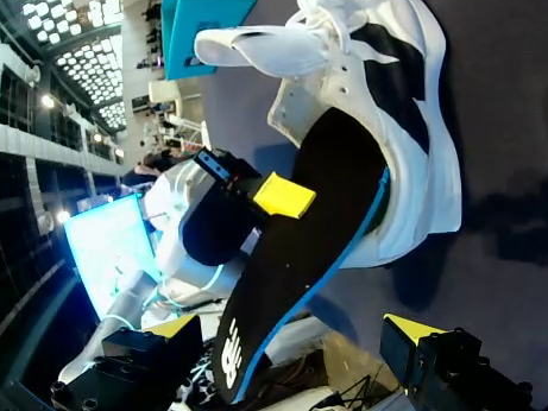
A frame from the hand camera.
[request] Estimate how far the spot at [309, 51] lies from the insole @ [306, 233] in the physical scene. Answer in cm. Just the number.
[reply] 10.7
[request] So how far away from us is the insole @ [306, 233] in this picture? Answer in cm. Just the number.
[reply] 14.7
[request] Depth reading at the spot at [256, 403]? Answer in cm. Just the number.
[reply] 230.1
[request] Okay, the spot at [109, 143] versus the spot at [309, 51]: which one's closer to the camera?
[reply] spot at [309, 51]
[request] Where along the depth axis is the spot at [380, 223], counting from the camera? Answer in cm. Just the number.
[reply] 14.6
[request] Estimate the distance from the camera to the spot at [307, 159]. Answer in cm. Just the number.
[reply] 18.5
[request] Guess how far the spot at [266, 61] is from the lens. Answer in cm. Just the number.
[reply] 11.1
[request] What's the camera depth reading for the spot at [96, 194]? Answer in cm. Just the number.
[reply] 553.6
